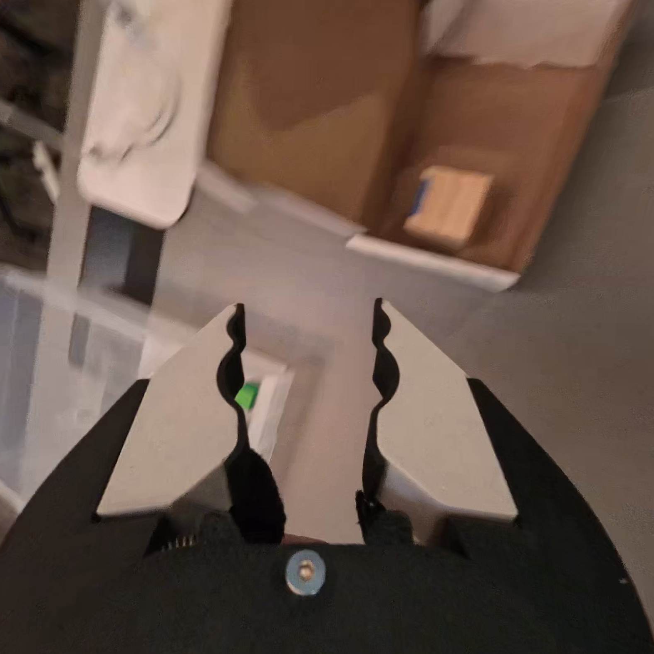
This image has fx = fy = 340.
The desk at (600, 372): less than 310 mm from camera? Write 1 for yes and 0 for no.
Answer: 1
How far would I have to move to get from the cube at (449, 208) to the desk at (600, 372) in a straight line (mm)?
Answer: Approx. 150 mm.
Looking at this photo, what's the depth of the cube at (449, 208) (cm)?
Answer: Approx. 22.4 cm.
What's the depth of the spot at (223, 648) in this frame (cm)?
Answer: Approx. 4.0 cm.
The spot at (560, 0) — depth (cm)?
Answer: Approx. 19.6 cm.
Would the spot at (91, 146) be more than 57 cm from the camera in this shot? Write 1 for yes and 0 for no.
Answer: 0
